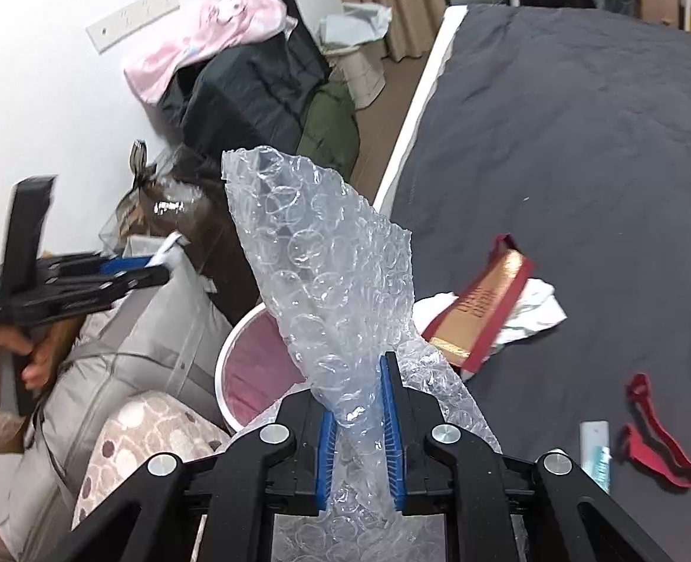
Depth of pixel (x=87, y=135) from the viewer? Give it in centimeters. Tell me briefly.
The range from the camera to pixel (x=87, y=135) is 65.3 cm.
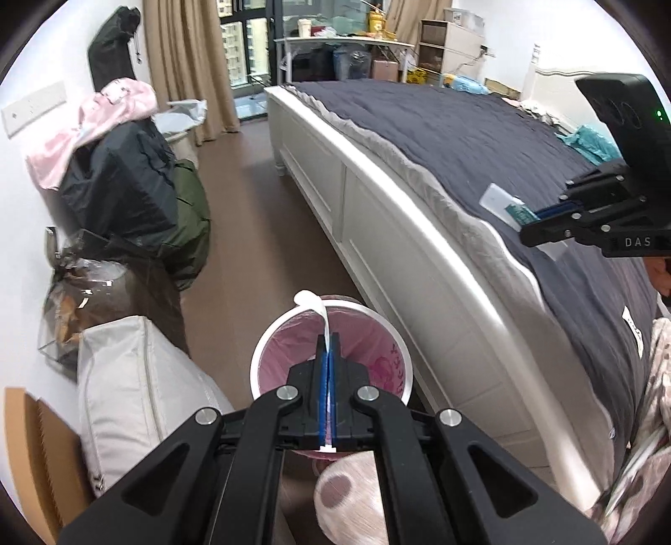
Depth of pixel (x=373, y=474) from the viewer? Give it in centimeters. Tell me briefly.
The range from the camera to pixel (x=373, y=474) is 15.4 cm.
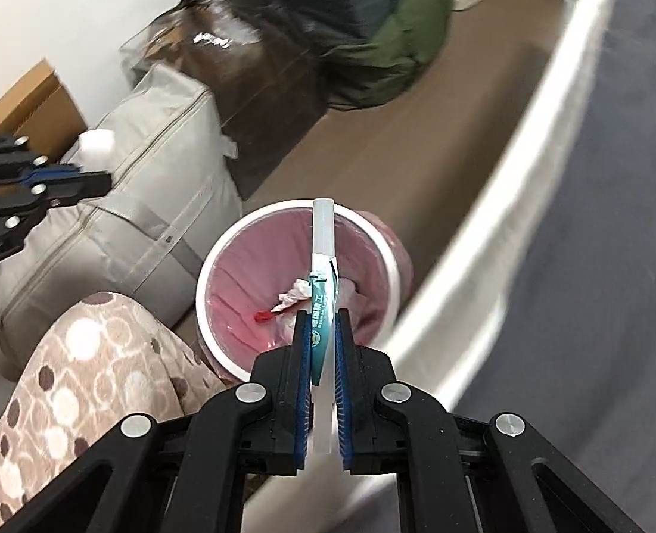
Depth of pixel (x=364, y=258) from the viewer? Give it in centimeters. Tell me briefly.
The range from the camera to pixel (x=364, y=258) is 51.6 cm.
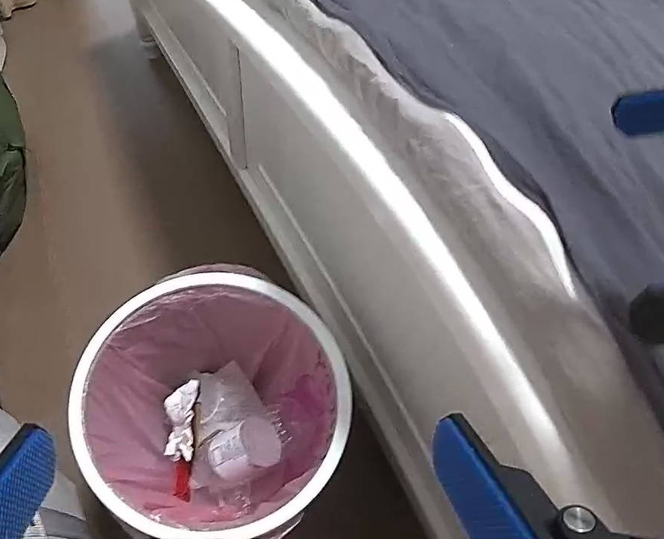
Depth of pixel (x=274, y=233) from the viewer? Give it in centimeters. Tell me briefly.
The range from the camera to pixel (x=274, y=233) is 63.6 cm.
